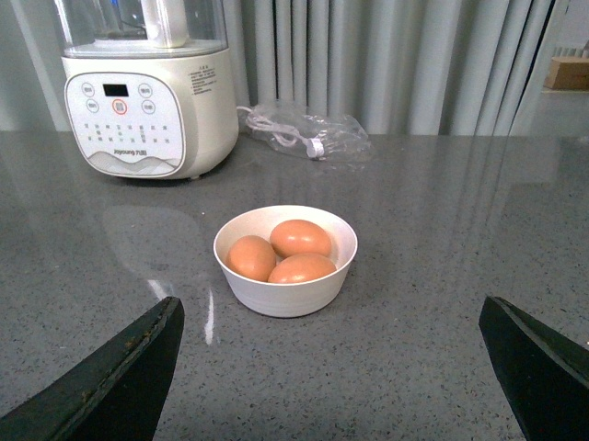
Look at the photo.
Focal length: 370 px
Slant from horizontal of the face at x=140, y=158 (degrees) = 89
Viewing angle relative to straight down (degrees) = 60
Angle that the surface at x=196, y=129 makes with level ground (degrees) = 90
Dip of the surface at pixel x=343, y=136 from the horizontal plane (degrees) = 53
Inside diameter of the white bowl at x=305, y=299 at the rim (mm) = 108
